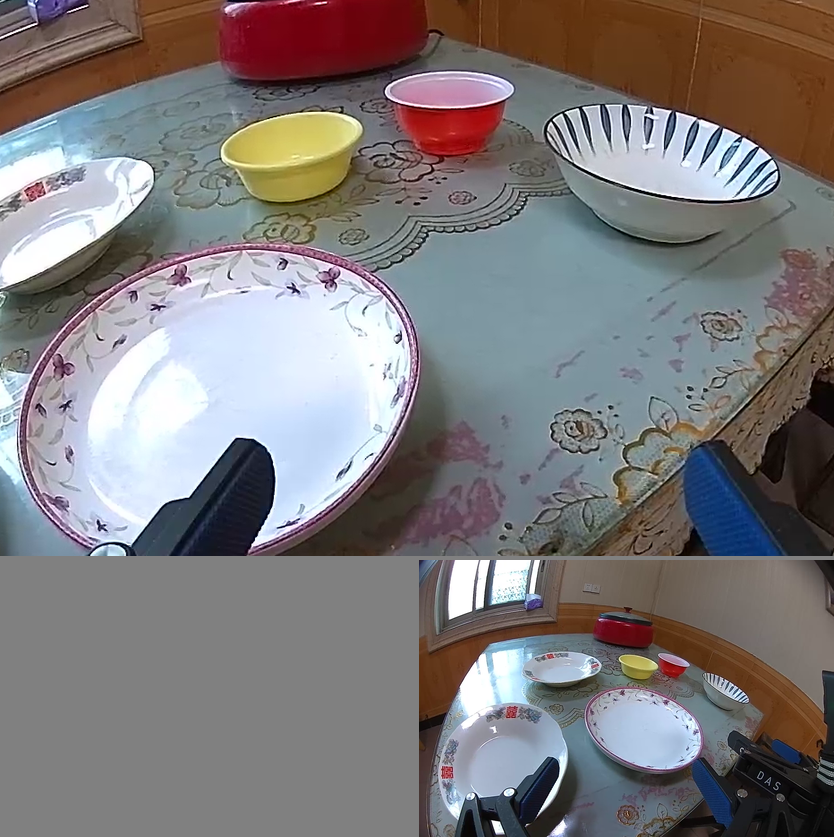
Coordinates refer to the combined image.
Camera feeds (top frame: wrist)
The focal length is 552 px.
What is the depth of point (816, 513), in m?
1.011
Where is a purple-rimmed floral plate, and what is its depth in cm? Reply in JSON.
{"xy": [222, 388], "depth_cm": 25.4}
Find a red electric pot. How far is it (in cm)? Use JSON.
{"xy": [325, 23], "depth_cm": 64.8}
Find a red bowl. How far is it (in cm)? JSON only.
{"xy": [452, 111], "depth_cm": 44.7}
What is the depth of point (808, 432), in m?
1.228
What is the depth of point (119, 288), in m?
0.277
